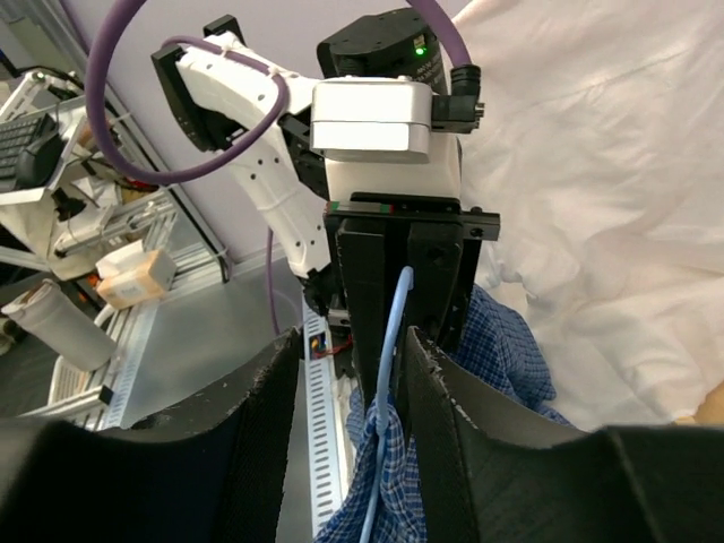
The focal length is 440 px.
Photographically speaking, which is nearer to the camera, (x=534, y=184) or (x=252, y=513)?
(x=252, y=513)

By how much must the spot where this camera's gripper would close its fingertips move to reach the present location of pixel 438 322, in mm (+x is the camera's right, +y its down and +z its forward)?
(38, 1, 50)

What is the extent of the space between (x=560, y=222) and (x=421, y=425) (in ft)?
1.287

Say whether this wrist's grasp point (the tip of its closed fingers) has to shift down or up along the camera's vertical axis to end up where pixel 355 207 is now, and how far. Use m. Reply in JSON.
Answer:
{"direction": "up", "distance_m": 0.050}

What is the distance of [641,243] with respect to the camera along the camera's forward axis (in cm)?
46.1

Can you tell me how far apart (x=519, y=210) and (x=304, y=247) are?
10.69 inches

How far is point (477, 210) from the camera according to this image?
0.205 metres

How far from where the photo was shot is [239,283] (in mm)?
904

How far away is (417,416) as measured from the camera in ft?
0.366

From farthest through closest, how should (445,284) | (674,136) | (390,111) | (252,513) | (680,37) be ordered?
(674,136)
(680,37)
(445,284)
(390,111)
(252,513)

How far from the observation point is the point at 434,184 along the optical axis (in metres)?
0.189

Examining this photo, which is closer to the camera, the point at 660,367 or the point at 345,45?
the point at 345,45

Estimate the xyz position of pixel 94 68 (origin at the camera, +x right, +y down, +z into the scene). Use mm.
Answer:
(-105, -81, 172)

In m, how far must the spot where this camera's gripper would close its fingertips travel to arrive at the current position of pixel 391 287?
0.057

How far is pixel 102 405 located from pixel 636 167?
0.854 meters

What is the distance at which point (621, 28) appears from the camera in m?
0.335

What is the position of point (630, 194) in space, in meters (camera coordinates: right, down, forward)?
(0.252, -0.076, 0.411)

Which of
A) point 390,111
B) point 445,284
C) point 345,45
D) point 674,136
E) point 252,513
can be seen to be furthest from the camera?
point 674,136

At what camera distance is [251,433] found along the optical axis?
7.8 centimetres

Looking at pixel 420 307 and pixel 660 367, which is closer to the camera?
pixel 420 307

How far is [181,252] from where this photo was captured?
109.3cm

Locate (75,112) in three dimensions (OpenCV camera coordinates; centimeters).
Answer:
(-47.4, -26.9, 72.5)

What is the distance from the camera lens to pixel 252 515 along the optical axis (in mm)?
78

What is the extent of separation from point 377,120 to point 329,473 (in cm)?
49.1

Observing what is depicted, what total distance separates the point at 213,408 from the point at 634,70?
0.411m

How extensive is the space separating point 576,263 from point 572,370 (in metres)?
0.123

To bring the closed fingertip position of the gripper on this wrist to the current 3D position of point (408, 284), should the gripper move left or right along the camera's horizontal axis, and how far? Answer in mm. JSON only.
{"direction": "right", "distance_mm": 23}
